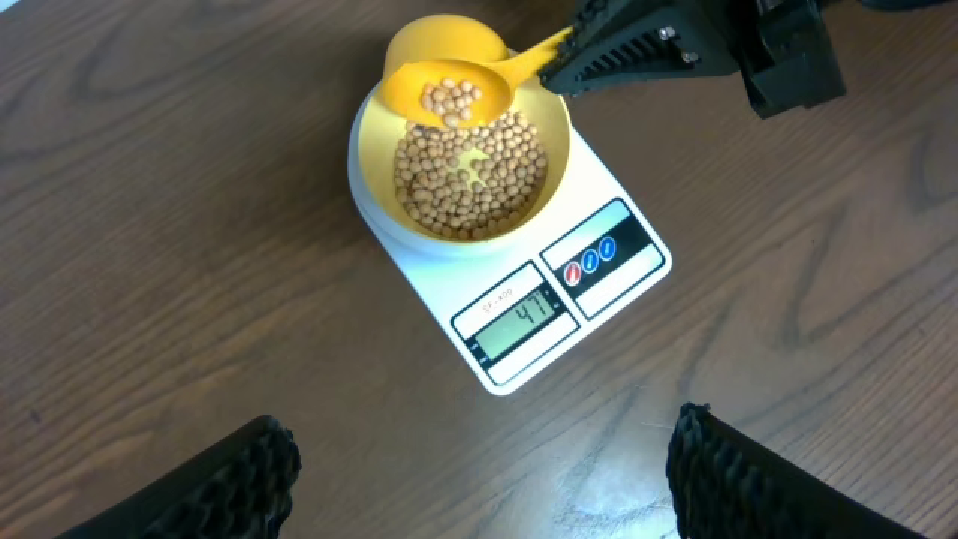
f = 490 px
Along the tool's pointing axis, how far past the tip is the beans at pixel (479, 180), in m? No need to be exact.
0.22 m forward.
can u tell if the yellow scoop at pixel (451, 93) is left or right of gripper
That's left.
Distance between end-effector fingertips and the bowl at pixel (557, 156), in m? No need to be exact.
I estimate 0.22 m.
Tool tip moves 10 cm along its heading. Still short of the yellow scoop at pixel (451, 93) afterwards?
yep
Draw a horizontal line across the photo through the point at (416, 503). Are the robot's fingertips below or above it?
The robot's fingertips appear above the point at (416, 503) in the photo.
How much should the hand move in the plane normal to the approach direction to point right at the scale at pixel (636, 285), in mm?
In the gripper's own frame, pointing the fingers straight at the scale at pixel (636, 285) calls for a shift of 102 mm right and 78 mm down.
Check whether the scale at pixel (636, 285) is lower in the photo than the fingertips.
Nope.
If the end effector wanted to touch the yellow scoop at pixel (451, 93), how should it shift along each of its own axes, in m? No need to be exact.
Shift 0.01 m left, 0.05 m up and 0.18 m forward.
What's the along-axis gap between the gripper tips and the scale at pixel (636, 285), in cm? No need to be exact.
About 21 cm along the axis.
